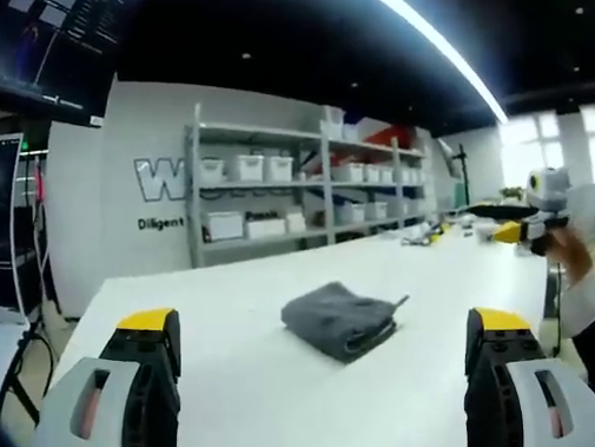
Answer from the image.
Say how far the white desk near [291, 415] is from the dark grey towel near [337, 321]. Tell me briefly. Roughly 19cm in a straight line.
Say how far the spot at [141, 142] is from the spot at [239, 172]. Tell me briefly. Roughly 123cm in a straight line.
Say how far the spot at [325, 129] is from the spot at [226, 403]. Tell me briefly. Roughly 294cm in a straight line.
Say how far the spot at [166, 201] is from the spot at [313, 336]. Tell me briefly. Roughly 255cm in a straight line.
From where this photo was taken, how far away is the white desk near [291, 415]? Answer in a sentence. It's 25cm away.
what is distance of the dark grey towel near [337, 321] to the camera
Tell me briefly. Depth: 41cm.
Is the spot at [226, 403] or is the spot at [141, 142] the farther one from the camera? Answer in a sentence. The more distant is the spot at [141, 142].
